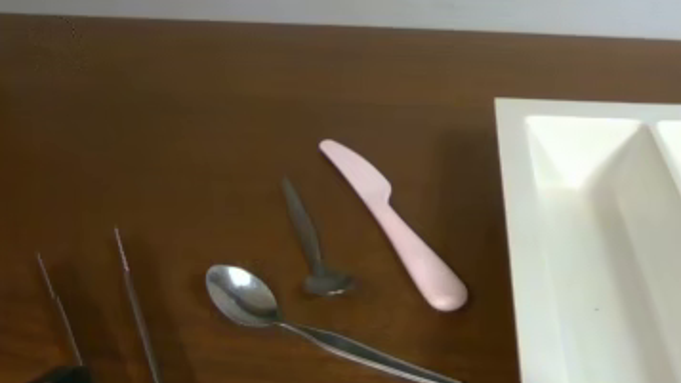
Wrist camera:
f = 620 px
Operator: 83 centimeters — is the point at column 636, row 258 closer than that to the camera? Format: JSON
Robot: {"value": true}
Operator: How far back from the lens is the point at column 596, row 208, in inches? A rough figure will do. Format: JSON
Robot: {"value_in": 15}
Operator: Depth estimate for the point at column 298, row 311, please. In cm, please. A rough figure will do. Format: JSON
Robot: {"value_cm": 33}
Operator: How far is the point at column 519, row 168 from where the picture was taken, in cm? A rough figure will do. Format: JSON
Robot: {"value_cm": 33}
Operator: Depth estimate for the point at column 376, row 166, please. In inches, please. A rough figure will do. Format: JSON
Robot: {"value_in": 17}
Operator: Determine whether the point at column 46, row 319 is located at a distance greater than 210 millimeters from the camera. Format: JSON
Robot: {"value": true}
